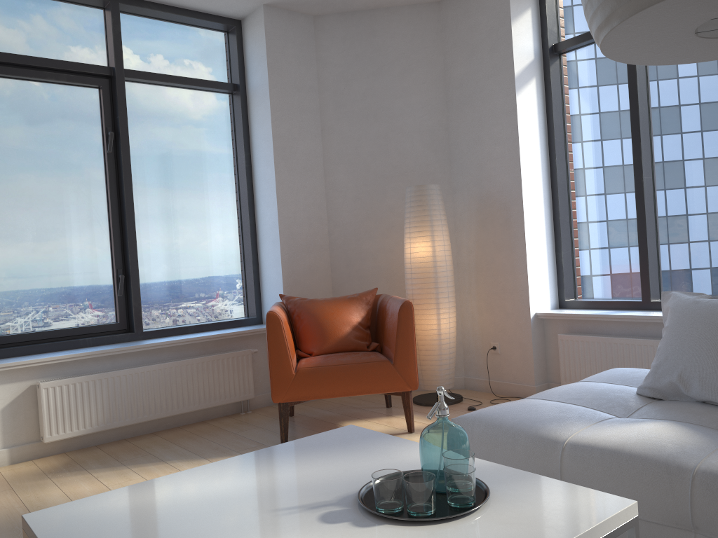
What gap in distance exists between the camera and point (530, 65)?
4.40 meters

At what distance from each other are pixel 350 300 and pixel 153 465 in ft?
5.06

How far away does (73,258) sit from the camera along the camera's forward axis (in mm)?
4181

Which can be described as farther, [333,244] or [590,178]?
[333,244]

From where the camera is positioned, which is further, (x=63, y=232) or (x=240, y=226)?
(x=240, y=226)

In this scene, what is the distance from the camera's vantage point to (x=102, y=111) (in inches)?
170

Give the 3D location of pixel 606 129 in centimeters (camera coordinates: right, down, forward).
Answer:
(170, -96, 428)

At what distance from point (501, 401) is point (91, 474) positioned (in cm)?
263

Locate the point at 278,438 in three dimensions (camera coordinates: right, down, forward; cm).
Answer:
(-49, 103, 380)

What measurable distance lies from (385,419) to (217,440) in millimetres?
1077

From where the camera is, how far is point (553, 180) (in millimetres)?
4488

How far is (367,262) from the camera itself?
489 cm

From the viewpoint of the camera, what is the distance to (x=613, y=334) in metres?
3.99

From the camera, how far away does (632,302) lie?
4.08 m

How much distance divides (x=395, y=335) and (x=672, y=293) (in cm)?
154

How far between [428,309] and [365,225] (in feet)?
3.11

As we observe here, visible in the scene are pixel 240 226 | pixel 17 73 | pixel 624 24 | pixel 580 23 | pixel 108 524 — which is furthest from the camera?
pixel 240 226

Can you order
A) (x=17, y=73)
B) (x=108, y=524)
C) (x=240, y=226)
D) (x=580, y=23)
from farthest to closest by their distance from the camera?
(x=240, y=226), (x=580, y=23), (x=17, y=73), (x=108, y=524)

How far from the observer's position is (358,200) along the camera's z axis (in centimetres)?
489

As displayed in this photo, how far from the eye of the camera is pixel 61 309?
13.5 ft

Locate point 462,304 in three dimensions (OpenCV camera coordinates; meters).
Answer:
(0.80, 0.27, 4.79)

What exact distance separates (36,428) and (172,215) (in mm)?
1712
